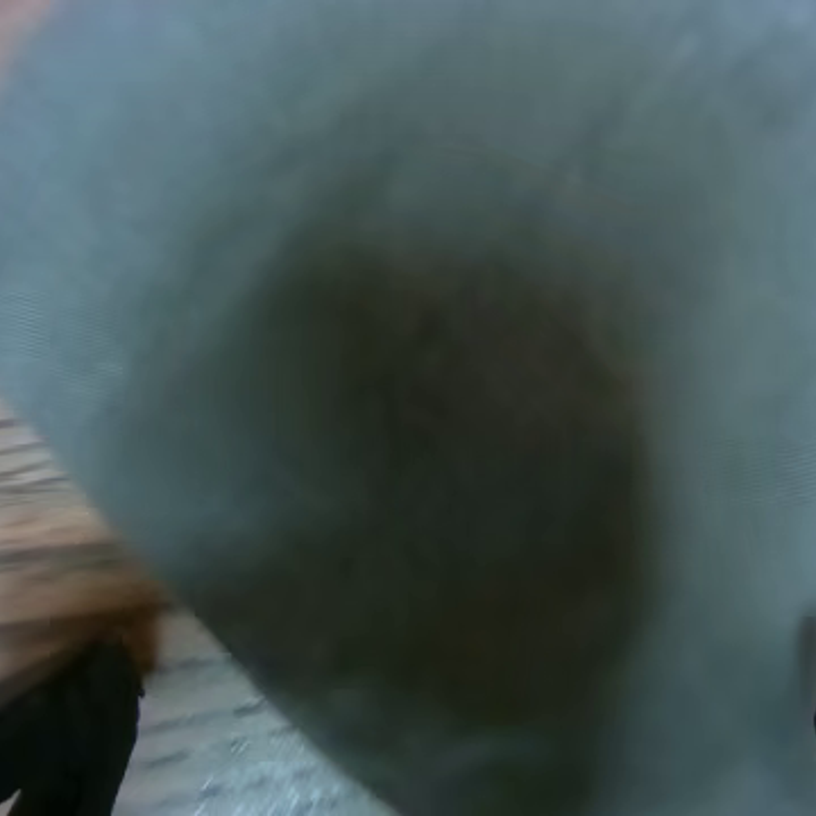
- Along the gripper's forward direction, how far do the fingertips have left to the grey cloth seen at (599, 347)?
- Around 2.7cm
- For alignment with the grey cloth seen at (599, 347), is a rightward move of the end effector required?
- Yes
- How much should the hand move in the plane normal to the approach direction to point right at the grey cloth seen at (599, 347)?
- Right: 1.7cm; up: 3.5cm
